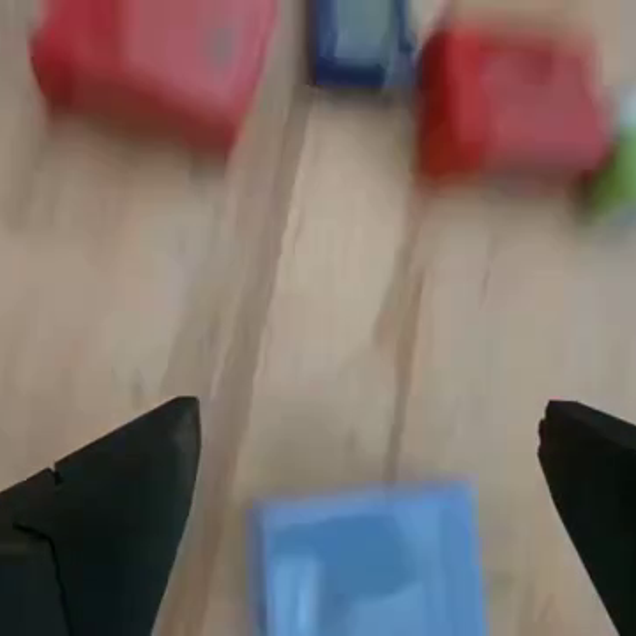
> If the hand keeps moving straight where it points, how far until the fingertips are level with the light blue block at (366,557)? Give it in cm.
About 1.1 centimeters.
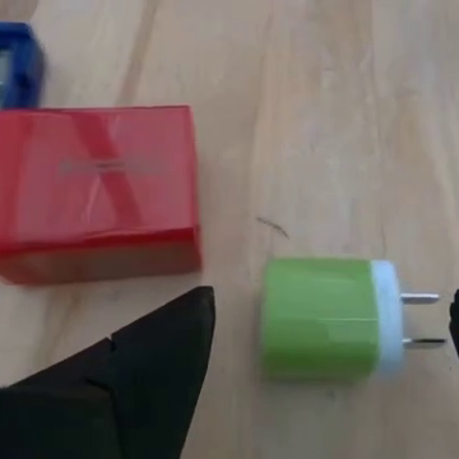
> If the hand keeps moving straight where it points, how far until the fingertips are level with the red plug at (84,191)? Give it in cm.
About 0.8 centimeters.
